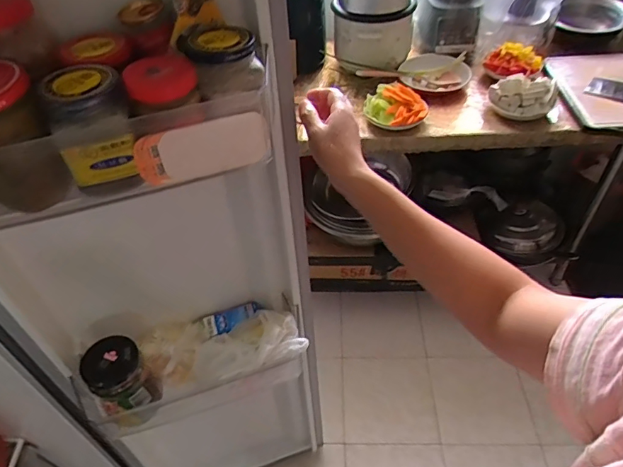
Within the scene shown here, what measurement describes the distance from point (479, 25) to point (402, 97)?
12.76 inches

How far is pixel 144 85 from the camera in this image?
41.6 centimetres

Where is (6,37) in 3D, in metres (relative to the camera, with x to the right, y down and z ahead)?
(-0.266, -0.171, 0.407)

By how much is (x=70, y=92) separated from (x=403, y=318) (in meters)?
1.38

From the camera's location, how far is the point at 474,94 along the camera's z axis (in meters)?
1.28

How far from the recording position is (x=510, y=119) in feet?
3.86

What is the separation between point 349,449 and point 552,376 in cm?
117.6

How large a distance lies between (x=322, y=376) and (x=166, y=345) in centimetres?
86.8

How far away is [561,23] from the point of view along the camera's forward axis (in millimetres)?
1276

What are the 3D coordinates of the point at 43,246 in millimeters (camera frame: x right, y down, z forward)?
(-375, 18, 654)

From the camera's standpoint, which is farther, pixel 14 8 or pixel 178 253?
pixel 178 253

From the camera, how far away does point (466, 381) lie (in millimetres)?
1482

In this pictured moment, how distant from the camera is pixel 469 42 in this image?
1295 mm

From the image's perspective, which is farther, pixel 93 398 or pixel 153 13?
pixel 93 398

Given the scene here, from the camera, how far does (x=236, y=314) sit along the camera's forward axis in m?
0.83

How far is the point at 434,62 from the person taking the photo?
132.5 cm

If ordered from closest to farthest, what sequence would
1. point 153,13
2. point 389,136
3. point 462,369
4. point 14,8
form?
1. point 14,8
2. point 153,13
3. point 389,136
4. point 462,369

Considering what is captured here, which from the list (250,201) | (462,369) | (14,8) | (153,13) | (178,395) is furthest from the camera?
(462,369)

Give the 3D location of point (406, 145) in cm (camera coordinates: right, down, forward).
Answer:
(24.6, -23.0, 121.8)

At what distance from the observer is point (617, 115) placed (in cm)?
111.8

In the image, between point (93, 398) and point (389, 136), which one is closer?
point (93, 398)

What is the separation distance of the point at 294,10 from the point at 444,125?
21.11 inches

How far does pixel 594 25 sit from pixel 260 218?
3.721 feet
